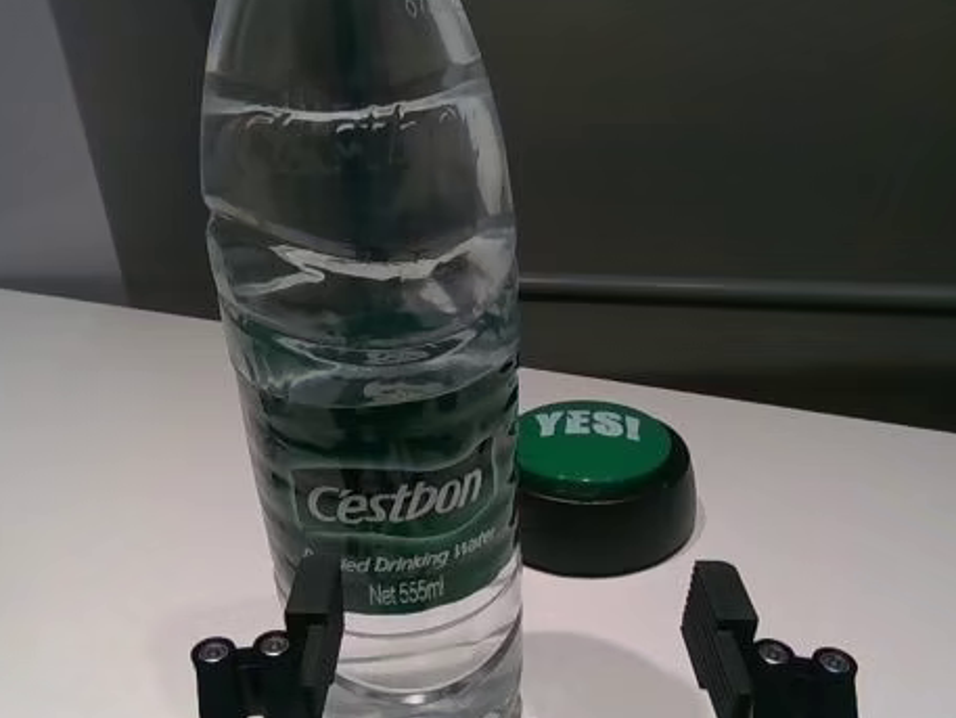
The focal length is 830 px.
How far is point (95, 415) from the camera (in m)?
0.440
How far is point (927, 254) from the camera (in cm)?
78.2
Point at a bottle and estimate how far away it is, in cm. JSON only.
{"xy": [352, 137], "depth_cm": 13.8}
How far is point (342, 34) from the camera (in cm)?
13.2
